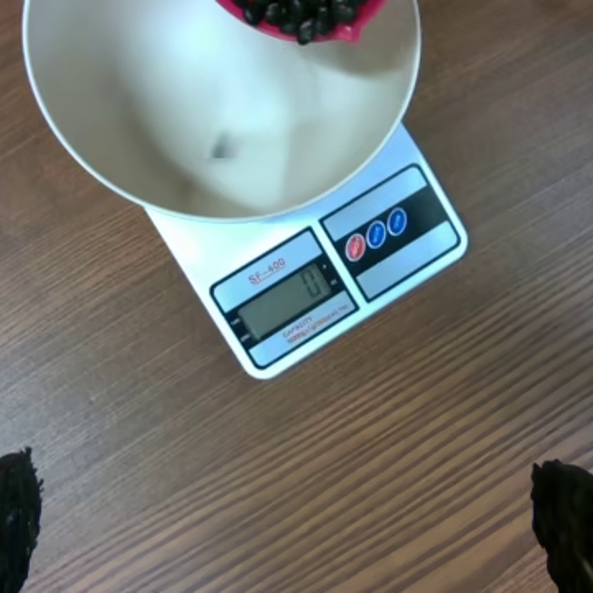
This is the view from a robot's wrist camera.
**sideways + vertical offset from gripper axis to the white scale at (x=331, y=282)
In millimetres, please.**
19 millimeters to the right, 55 millimeters down

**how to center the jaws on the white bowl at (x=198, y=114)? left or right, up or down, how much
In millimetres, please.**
56 millimeters to the left, 33 millimeters up

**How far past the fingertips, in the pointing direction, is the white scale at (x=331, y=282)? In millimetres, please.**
208 millimeters

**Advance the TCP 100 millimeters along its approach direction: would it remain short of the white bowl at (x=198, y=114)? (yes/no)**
yes

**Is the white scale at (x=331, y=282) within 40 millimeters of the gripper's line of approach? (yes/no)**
no

